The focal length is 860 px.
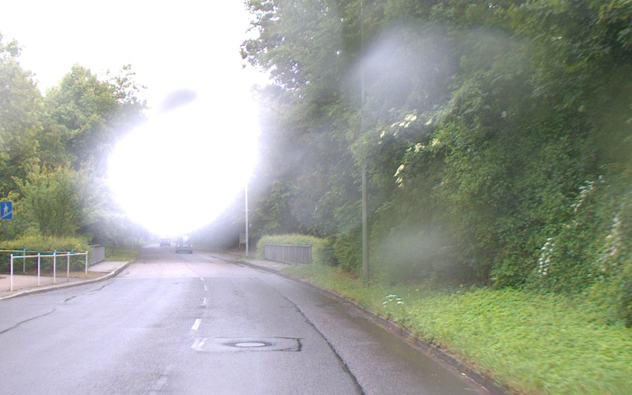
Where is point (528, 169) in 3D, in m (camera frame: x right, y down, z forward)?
(4.07, -0.51, 16.49)

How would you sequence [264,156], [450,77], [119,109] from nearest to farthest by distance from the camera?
[450,77] → [264,156] → [119,109]

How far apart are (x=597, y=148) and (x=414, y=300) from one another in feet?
14.4

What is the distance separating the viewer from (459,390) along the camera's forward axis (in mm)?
8972

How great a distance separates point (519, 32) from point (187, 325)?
835 cm

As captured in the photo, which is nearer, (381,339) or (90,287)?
(381,339)

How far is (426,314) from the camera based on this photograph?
14465 mm

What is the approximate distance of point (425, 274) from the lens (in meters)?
20.4

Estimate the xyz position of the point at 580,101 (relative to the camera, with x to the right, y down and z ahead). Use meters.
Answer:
(4.53, -1.57, 14.81)

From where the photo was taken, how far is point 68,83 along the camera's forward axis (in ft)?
218

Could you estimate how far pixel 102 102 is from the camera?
6588 centimetres

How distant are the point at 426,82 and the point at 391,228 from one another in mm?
5121

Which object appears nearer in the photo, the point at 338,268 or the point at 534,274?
the point at 534,274

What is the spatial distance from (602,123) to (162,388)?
10255 mm

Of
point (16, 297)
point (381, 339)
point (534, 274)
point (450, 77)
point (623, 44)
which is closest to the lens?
point (381, 339)

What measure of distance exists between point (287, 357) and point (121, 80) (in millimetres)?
65703

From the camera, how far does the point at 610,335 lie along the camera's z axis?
9.81m

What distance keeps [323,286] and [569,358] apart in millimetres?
18320

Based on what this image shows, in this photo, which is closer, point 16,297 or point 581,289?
point 581,289

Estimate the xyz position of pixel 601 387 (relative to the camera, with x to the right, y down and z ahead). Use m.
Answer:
(2.41, 1.52, 7.20)

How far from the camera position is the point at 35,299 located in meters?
23.6

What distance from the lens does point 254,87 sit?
3770 cm

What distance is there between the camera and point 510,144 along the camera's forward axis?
54.4 ft
